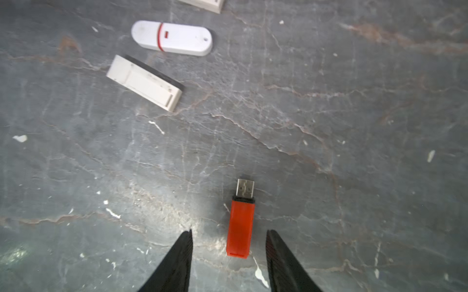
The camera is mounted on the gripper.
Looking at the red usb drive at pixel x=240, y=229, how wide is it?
1.7 centimeters
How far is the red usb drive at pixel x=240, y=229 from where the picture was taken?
11.9 centimeters
